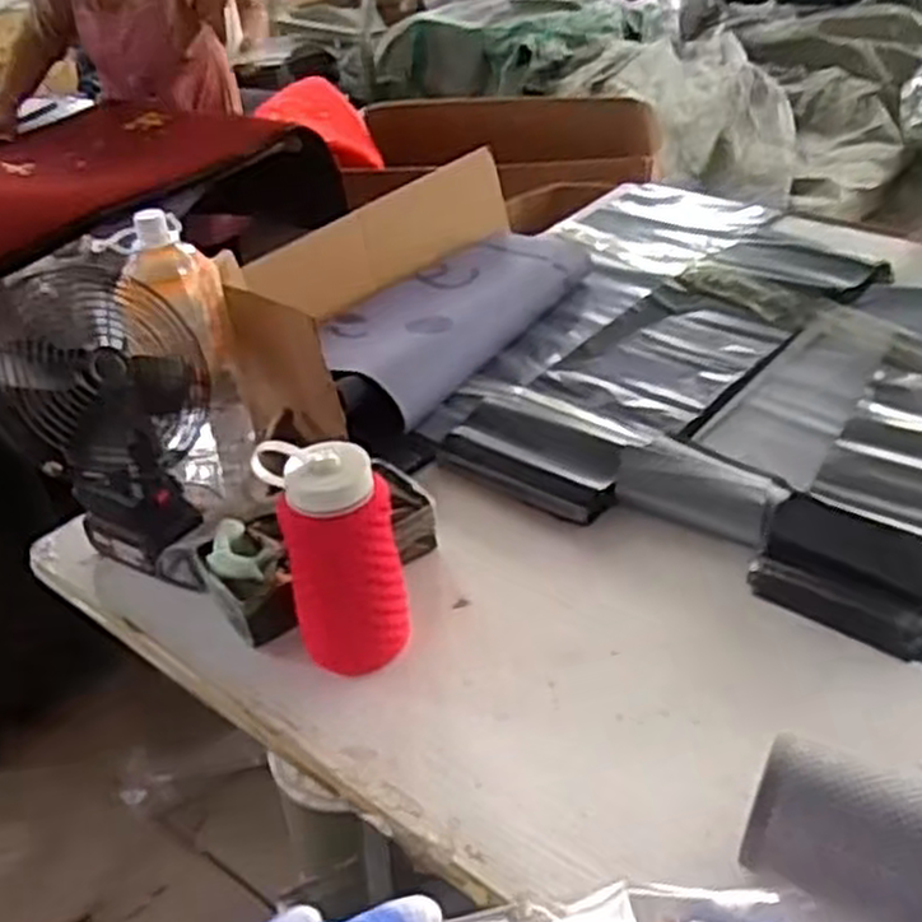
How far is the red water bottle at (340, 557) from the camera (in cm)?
85.8
